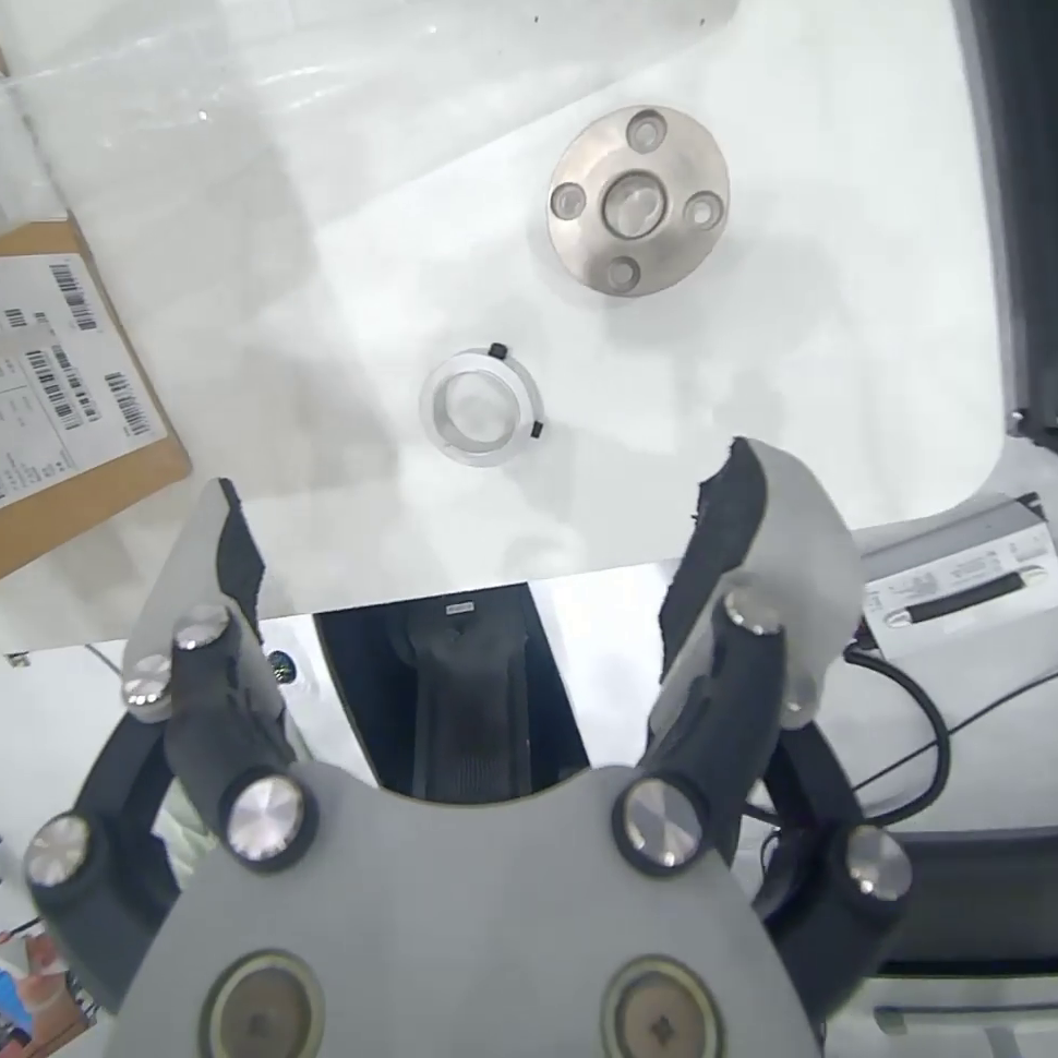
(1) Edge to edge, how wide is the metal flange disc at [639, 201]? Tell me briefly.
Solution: 5.7cm wide.
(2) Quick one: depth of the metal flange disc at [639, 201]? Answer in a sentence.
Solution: That's 16.3cm.
